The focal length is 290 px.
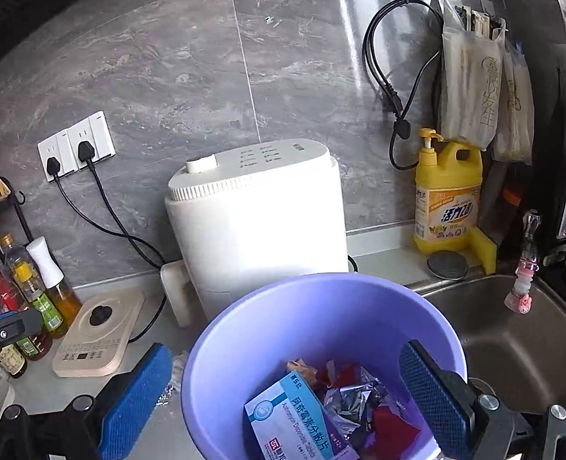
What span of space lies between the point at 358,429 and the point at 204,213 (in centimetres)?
24.4

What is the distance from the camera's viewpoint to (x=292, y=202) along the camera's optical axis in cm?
27.6

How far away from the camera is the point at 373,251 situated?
1.852 feet

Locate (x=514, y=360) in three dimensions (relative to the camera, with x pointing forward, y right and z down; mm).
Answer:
(389, 463, 243)

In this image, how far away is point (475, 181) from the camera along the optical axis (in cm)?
44.9

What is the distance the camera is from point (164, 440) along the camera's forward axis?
0.265 meters

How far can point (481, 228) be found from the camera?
523mm

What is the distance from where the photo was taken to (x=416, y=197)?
0.502m

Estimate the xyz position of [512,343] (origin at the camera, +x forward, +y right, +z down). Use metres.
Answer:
(0.411, 0.469, 0.215)

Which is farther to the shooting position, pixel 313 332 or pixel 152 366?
pixel 313 332

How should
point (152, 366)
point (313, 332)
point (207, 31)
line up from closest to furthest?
point (152, 366)
point (313, 332)
point (207, 31)

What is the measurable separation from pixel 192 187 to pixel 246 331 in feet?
0.470

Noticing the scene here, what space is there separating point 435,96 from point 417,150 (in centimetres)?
11.5

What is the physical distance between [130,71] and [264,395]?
20.40 inches

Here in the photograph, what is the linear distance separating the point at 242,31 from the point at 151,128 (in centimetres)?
22.4

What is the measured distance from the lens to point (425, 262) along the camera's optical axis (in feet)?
1.645

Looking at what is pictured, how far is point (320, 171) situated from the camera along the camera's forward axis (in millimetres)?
278

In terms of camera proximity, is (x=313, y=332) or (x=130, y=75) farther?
(x=130, y=75)

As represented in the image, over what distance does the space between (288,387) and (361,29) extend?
535 mm

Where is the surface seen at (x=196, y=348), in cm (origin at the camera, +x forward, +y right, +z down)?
(19.6, -6.5, 8.8)

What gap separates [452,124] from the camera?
1.364 feet

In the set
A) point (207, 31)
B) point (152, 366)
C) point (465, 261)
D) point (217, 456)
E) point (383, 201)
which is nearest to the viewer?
point (152, 366)

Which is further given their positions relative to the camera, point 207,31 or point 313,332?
point 207,31
